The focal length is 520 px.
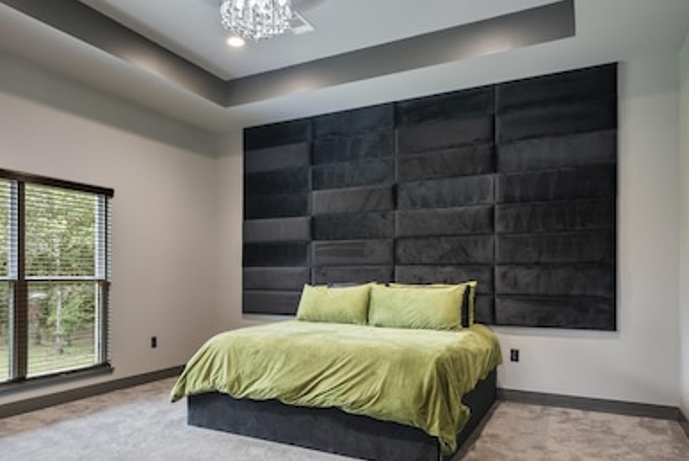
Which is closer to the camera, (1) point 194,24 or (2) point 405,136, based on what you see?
(1) point 194,24

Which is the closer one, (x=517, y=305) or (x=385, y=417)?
(x=385, y=417)

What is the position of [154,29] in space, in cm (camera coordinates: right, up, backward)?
(-145, 151, -397)

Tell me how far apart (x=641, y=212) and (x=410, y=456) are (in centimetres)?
271

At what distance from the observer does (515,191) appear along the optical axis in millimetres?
4574

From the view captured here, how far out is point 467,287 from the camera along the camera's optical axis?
14.5 feet

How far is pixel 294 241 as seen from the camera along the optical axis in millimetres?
5429

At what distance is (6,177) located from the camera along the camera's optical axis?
12.1 ft

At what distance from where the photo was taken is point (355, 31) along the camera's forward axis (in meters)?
4.15

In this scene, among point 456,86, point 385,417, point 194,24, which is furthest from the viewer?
point 456,86

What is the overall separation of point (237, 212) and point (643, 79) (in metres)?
3.87

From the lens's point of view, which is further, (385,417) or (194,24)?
(194,24)

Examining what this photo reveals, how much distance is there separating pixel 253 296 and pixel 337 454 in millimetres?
2825

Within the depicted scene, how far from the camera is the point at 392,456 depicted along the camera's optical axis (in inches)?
113

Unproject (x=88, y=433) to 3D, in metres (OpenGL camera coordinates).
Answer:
(-1.71, -1.35, -3.23)

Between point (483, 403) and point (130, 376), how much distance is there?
310 cm

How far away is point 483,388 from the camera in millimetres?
3857

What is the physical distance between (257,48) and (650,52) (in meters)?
2.95

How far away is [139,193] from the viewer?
4.89m

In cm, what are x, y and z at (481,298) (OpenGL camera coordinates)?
(116, -60, -461)

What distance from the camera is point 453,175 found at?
4.80 meters

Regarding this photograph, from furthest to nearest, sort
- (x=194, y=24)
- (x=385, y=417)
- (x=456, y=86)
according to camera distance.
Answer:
(x=456, y=86)
(x=194, y=24)
(x=385, y=417)

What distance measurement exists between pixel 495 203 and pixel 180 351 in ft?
11.2
